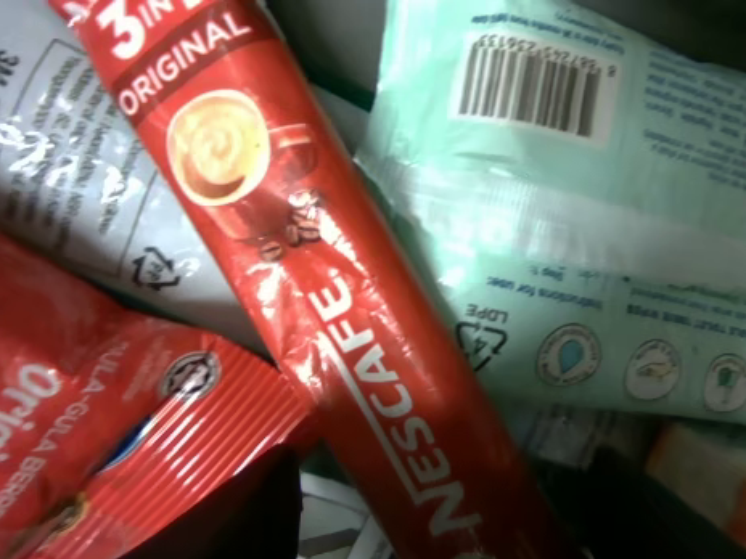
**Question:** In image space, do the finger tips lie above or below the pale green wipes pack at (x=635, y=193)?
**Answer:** below

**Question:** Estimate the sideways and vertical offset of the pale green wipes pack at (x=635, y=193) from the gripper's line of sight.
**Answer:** right by 3.7 centimetres; up by 4.6 centimetres

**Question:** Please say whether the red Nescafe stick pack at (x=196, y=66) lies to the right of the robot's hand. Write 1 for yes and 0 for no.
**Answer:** 0

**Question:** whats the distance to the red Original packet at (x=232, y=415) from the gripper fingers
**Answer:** 3.7 centimetres

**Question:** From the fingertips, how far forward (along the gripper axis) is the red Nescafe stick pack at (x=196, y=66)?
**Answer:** 1.3 centimetres

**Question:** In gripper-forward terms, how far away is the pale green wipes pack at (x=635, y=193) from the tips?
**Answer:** 2.2 centimetres

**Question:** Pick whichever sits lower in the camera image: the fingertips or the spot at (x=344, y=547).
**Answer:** the spot at (x=344, y=547)

